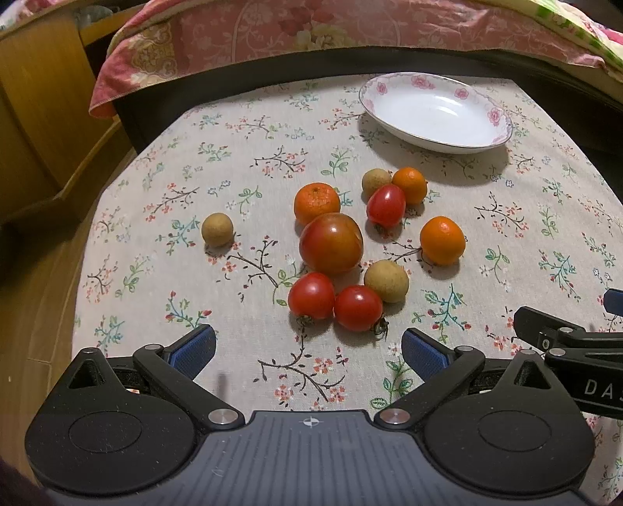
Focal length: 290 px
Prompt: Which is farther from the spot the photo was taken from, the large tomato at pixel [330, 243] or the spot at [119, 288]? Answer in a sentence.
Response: Of the large tomato at pixel [330, 243] and the spot at [119, 288], the one sitting further away is the spot at [119, 288].

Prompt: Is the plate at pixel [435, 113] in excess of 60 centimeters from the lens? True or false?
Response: False

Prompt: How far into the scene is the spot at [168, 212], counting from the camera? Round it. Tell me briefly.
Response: The camera depth at the spot at [168, 212] is 25 centimeters.

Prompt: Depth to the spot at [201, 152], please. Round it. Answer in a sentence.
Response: Seen from the camera, the spot at [201, 152] lies at a depth of 30 centimeters.

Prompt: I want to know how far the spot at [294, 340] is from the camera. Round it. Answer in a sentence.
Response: Seen from the camera, the spot at [294, 340] lies at a depth of 18 centimeters.

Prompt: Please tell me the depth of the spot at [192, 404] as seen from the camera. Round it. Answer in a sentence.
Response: The estimated depth of the spot at [192, 404] from the camera is 6 centimeters.

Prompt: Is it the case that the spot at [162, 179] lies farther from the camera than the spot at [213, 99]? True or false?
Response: False

